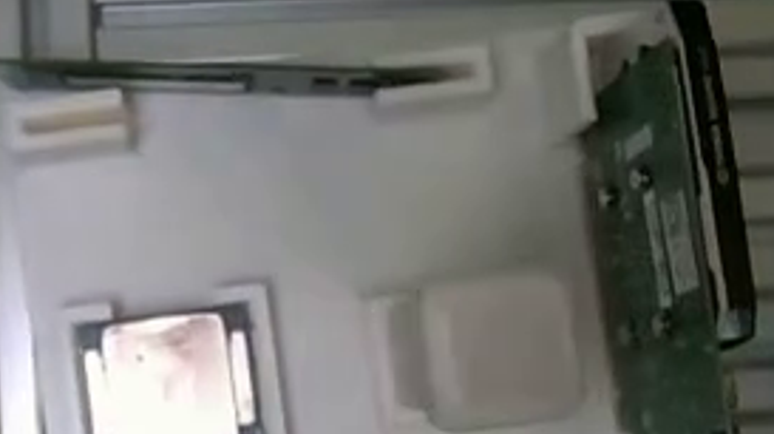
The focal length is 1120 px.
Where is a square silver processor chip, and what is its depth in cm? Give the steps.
Pixel: (171, 378)
Edge pixels: (87, 399), (253, 377)
Span in the image = √((253 − 87)² + (399 − 377)²) = 167 px
True span ≈ 5.0 cm
Depth = focal length × true span ÷ span in the image = 1120 × 5.0 ÷ 167 = 33.5 cm
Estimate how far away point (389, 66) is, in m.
0.324
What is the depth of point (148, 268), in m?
0.347
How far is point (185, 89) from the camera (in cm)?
34.2
